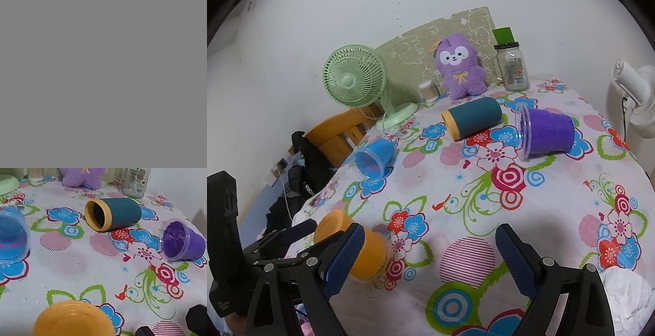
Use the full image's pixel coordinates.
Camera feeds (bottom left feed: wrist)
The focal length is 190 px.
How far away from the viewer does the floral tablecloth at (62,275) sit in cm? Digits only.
24.7
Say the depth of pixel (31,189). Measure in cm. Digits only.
47.9
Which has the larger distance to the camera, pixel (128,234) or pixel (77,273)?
pixel (128,234)
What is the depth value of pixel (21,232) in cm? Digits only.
25.8
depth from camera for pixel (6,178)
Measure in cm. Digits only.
47.0
